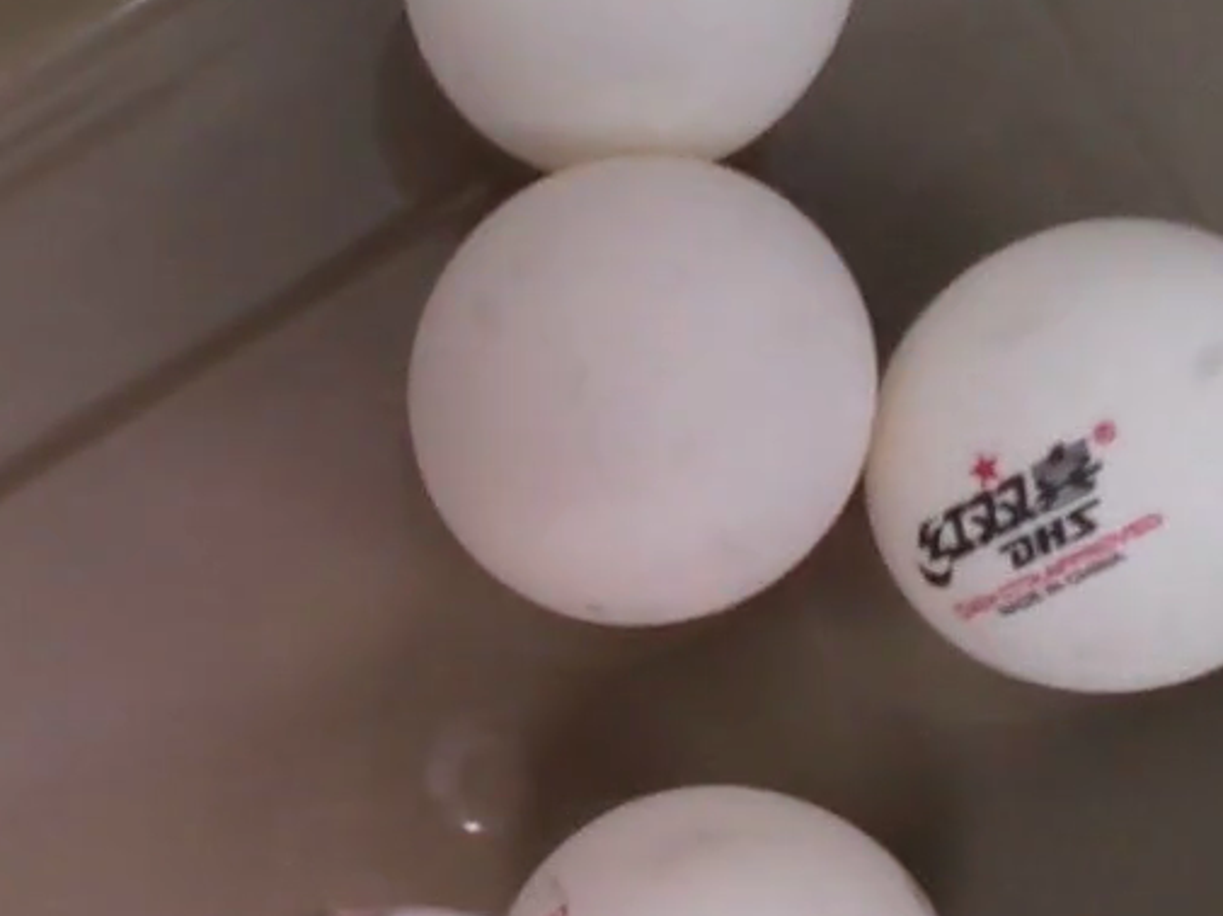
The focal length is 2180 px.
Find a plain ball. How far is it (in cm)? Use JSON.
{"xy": [645, 345], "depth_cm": 17.3}
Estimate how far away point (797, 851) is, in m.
0.176
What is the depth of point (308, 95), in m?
0.199
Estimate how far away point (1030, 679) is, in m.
0.187
